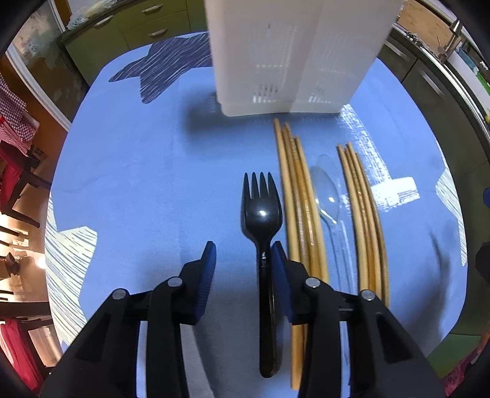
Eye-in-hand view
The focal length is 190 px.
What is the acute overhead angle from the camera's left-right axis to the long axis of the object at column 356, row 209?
85 degrees
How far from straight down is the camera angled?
18 degrees
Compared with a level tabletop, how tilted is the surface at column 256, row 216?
4 degrees
